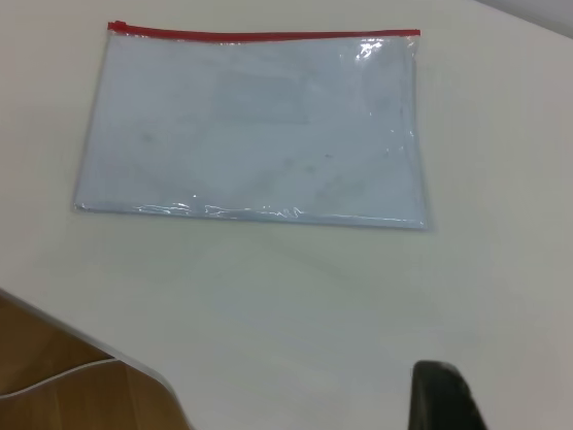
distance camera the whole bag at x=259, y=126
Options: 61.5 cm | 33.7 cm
61.5 cm
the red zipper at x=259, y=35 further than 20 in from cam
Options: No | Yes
Yes
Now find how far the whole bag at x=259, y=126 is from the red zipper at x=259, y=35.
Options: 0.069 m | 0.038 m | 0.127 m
0.127 m
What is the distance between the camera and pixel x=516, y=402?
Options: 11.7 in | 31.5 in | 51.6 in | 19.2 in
19.2 in
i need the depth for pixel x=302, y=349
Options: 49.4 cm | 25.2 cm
49.4 cm
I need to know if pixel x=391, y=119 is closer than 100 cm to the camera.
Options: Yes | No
Yes
